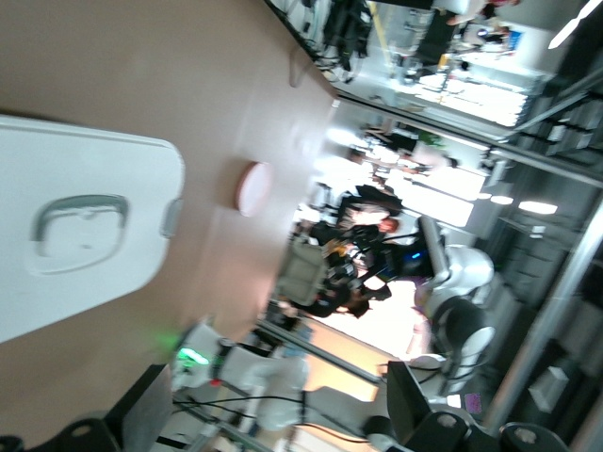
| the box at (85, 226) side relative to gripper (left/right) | left |
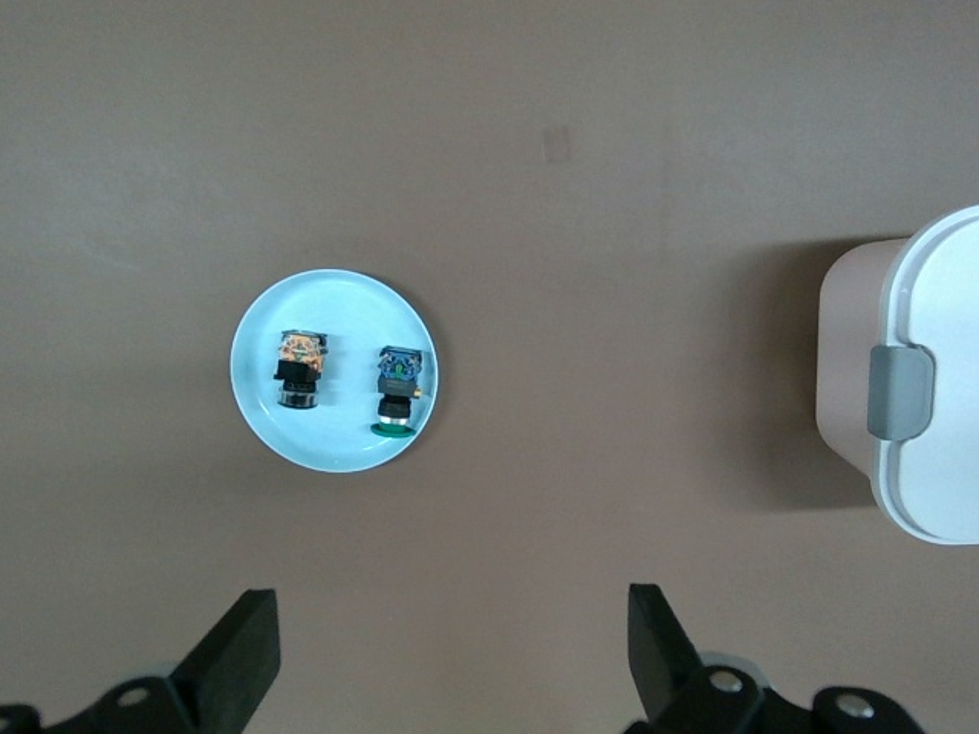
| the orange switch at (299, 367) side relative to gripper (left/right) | left |
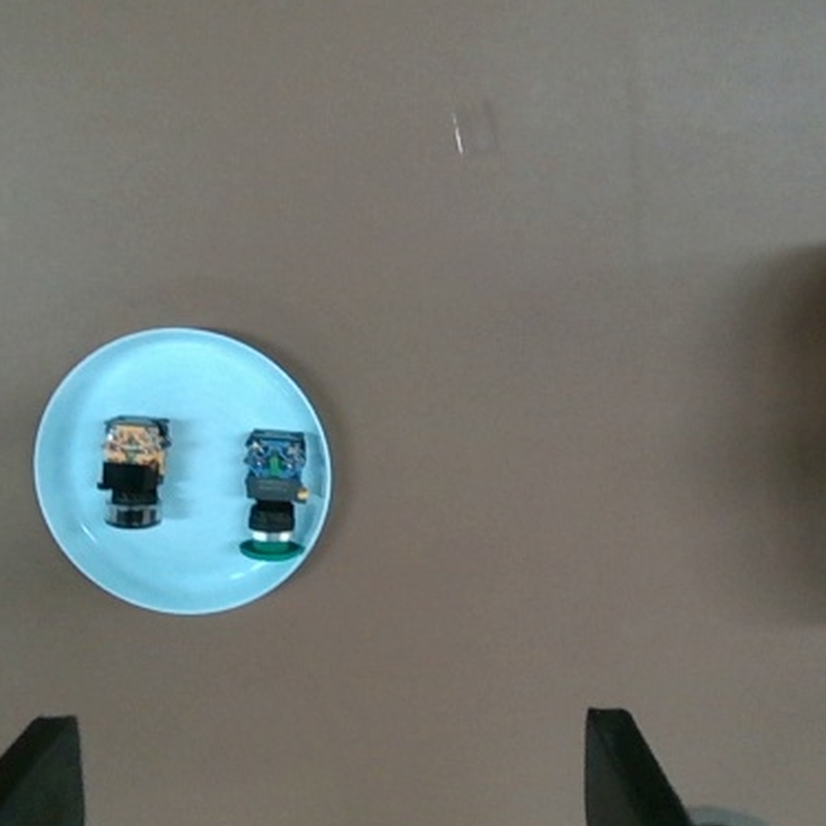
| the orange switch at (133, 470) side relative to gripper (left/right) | left |
